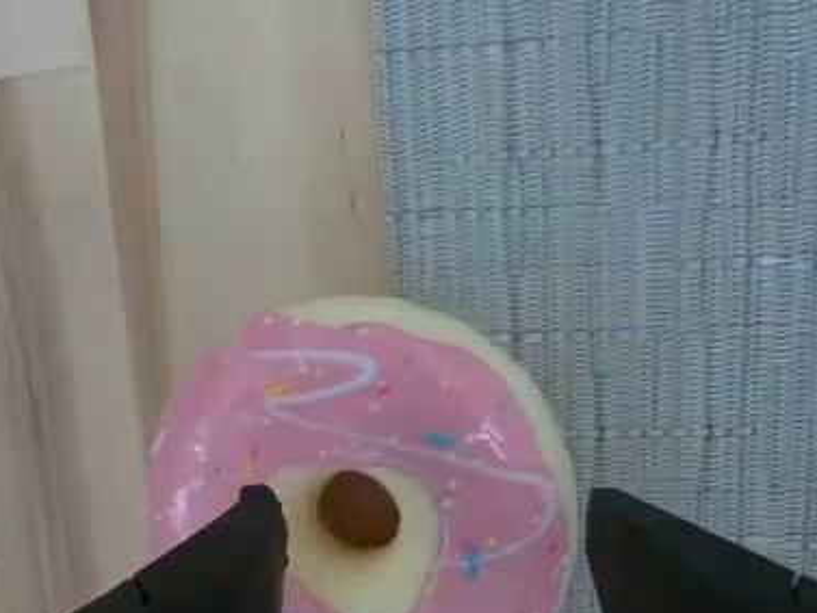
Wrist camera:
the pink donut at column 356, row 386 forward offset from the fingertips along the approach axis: 0.015 m
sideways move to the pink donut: 0.013 m left
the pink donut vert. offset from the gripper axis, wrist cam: 0.015 m up
